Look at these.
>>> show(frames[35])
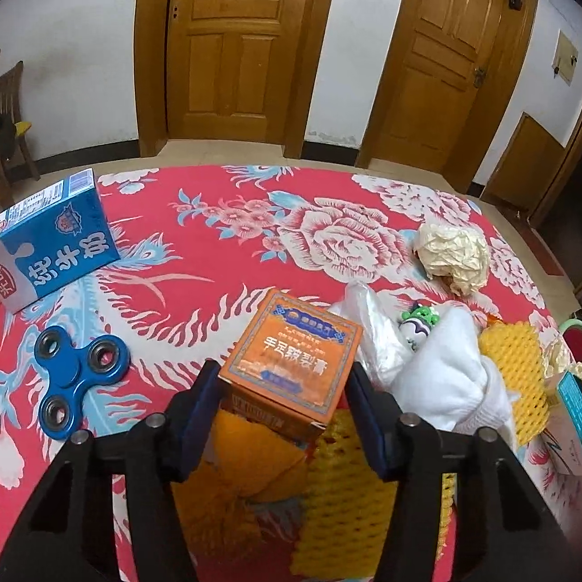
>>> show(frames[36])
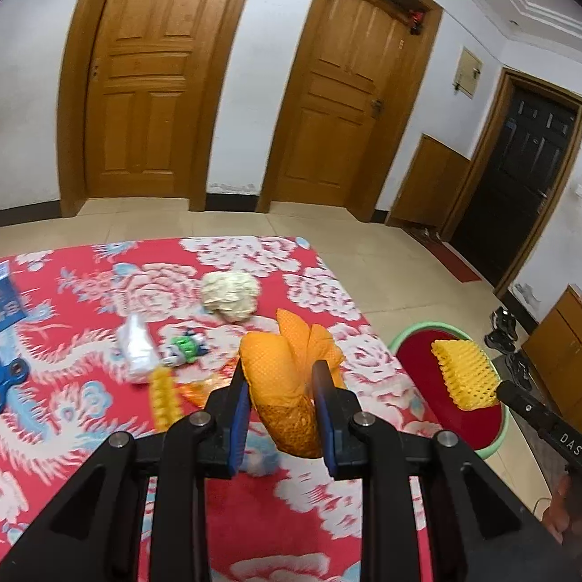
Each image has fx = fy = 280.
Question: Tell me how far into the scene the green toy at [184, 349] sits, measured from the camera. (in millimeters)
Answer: 239 mm

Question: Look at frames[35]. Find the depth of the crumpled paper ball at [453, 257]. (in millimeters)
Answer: 179 mm

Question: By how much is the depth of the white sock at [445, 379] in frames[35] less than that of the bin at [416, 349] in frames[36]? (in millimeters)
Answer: 358 mm

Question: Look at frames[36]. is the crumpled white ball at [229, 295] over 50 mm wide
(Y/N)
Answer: Y

